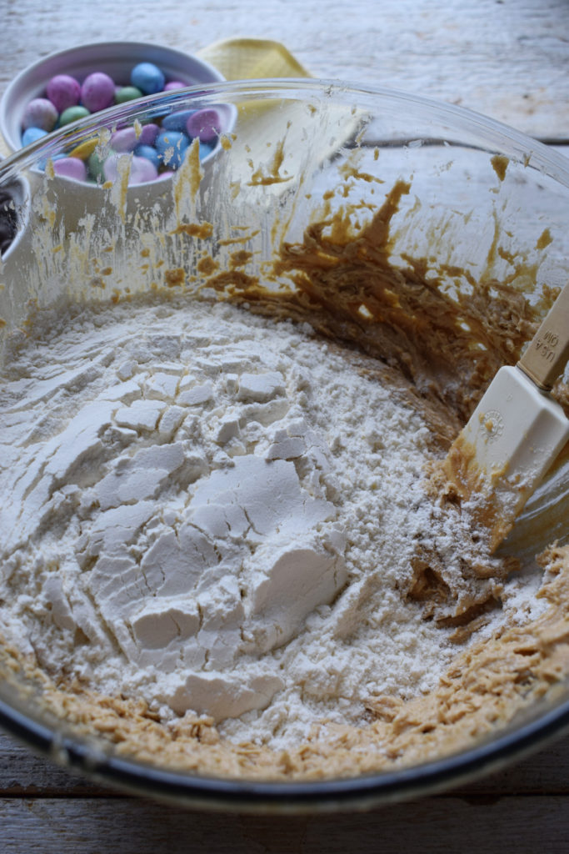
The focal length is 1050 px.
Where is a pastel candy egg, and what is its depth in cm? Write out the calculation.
Pixel: (133, 167)
Edge pixels: (103, 167), (157, 173)
Size in pixels = √((157 - 103)² + (173 - 167)²) = 54 px
Actual size ≈ 2.5 cm
Distance from the camera = focal length · actual size / size in pixels = 1050 · 2.5 / 54 = 48.6 cm
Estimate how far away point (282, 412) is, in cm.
45.5
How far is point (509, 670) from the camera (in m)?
0.388
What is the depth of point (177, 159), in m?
0.492
